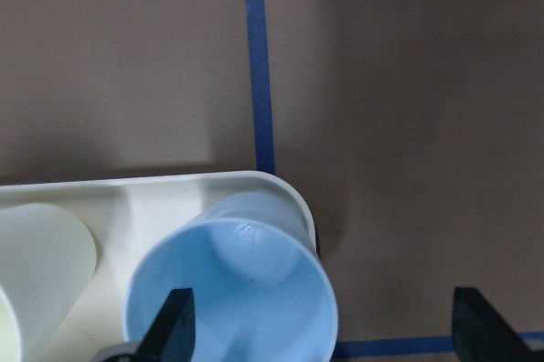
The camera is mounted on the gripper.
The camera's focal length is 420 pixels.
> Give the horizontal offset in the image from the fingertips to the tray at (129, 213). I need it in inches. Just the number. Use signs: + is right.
-4
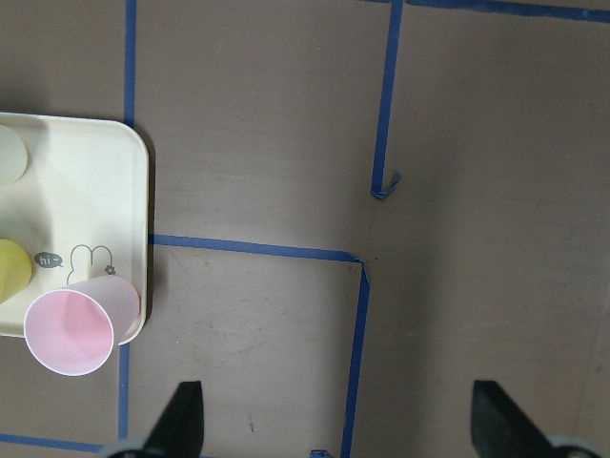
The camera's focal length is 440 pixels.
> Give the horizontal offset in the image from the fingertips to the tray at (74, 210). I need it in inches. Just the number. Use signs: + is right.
-10
